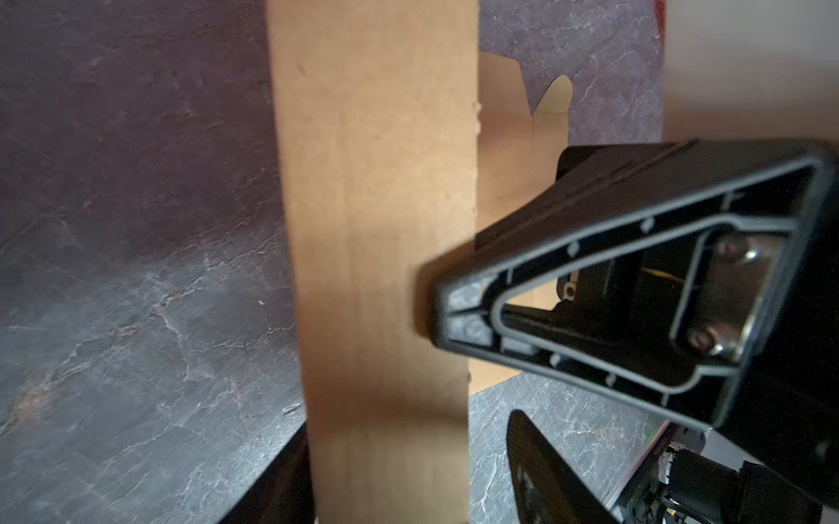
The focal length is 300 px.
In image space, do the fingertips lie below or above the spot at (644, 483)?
above

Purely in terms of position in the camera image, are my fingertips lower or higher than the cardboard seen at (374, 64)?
lower

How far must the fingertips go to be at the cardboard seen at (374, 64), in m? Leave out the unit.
0.094

